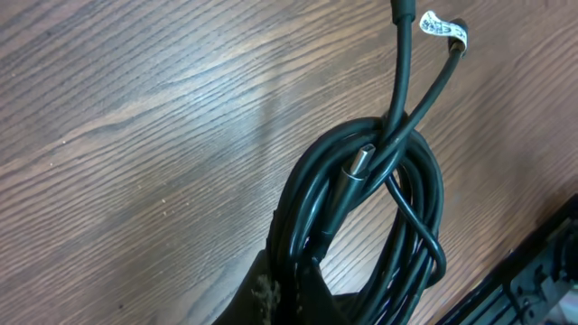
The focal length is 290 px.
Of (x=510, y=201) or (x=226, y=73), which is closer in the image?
(x=226, y=73)

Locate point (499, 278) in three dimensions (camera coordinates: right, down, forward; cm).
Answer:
(24.6, 13.6, 34.1)

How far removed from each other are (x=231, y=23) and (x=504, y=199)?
36.7 centimetres

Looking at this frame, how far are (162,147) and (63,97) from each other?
0.081 metres

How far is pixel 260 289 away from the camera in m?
0.068

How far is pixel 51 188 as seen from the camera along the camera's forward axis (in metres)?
0.227

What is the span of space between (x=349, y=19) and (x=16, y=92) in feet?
0.950

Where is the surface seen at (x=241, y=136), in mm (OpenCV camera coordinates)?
(-44, -24, 266)

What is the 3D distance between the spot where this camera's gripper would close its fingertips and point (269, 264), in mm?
10

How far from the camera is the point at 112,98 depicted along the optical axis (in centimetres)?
23.6

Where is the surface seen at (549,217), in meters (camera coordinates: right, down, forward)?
(0.336, 0.070, 0.376)

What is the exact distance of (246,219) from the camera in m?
0.269

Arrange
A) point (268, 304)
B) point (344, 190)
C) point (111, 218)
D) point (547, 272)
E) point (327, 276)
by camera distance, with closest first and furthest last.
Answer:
point (268, 304)
point (344, 190)
point (111, 218)
point (327, 276)
point (547, 272)

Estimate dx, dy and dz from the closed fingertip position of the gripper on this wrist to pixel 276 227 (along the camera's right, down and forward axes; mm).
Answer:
(-3, -13, 0)

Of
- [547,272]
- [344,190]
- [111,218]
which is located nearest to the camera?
[344,190]

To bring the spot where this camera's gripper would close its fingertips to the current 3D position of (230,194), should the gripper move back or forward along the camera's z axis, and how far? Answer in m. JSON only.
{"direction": "forward", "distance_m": 0.169}

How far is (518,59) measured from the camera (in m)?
0.354

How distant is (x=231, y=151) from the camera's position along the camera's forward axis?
26.4cm

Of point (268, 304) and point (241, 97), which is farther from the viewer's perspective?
point (241, 97)

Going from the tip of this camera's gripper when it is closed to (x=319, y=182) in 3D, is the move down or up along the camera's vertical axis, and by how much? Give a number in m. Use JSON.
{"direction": "up", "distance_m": 0.027}

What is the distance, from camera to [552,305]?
348mm

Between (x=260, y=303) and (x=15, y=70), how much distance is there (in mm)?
271

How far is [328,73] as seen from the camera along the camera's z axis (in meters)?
0.287

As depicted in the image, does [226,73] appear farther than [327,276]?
No

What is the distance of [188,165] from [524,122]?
39.5 centimetres

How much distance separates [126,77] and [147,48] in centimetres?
3.0

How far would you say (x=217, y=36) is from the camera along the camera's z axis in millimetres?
257
